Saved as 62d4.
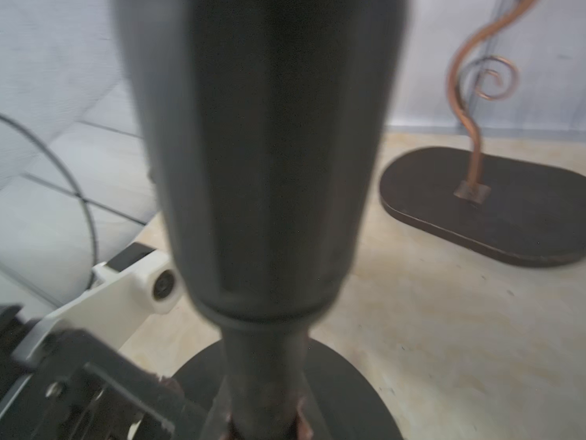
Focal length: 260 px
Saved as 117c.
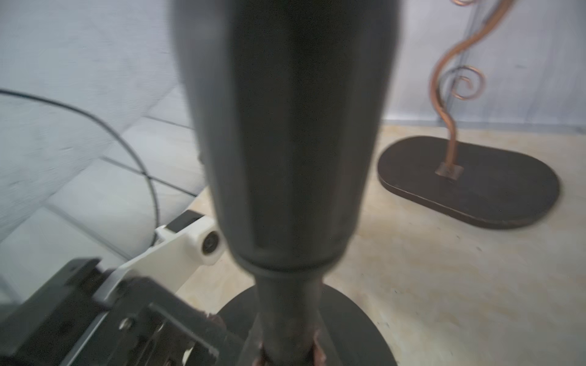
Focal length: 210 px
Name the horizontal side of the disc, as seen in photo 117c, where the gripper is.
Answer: left
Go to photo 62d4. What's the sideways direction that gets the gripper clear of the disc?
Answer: left
